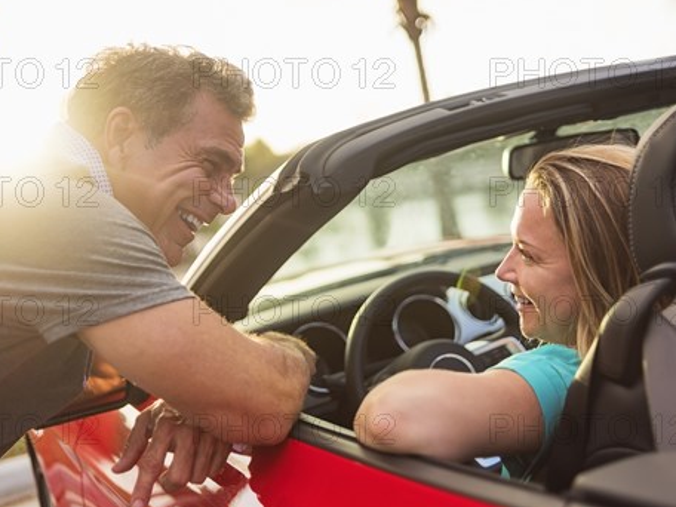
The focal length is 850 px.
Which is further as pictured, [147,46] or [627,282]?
[147,46]

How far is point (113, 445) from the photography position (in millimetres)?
2397

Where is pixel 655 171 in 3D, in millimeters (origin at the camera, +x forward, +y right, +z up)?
(1365, 512, 133)

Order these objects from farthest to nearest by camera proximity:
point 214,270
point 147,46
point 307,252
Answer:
point 307,252
point 147,46
point 214,270

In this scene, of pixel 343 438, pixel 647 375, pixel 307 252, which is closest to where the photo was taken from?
pixel 647 375

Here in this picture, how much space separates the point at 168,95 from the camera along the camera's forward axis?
2.34 meters

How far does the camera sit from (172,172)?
2.34 metres

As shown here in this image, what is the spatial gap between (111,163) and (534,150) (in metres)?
1.15

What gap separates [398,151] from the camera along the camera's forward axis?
1.78 metres

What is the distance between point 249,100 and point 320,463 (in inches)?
50.6

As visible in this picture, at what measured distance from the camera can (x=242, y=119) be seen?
2.51 metres

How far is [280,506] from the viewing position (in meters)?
1.60

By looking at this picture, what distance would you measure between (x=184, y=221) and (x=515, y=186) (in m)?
1.20

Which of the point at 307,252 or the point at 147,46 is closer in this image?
the point at 147,46

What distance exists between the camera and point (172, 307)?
169 centimetres

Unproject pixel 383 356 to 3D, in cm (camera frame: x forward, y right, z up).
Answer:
(303, 16, -37)

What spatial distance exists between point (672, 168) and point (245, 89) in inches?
56.8

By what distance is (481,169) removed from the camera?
334 cm

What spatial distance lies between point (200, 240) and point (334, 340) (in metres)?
13.8

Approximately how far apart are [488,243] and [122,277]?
85.6 inches

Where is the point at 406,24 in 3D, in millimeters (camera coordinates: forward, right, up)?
(17385, 1418, 4711)

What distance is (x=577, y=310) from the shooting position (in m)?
1.76
